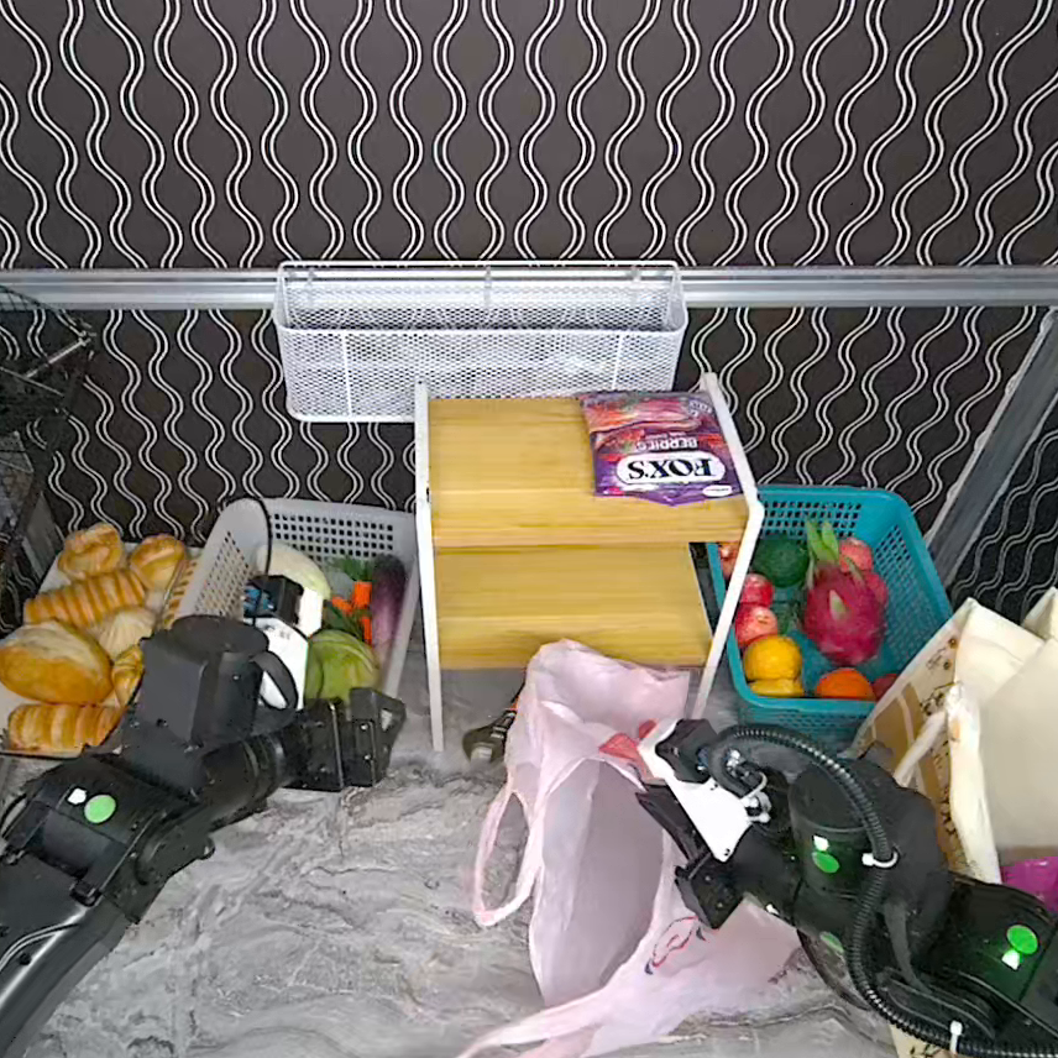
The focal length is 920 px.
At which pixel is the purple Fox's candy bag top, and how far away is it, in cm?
(658, 448), 82.0 cm
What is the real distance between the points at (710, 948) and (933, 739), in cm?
25.3
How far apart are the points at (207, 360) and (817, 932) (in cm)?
87.3
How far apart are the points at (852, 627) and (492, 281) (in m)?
0.559
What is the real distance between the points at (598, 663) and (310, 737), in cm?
33.3
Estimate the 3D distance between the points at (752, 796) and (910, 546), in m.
0.707
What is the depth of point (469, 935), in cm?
91.4
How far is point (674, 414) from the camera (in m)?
0.846
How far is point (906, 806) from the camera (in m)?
0.483
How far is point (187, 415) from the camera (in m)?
1.099
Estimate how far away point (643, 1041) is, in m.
0.706
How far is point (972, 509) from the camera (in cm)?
116.2
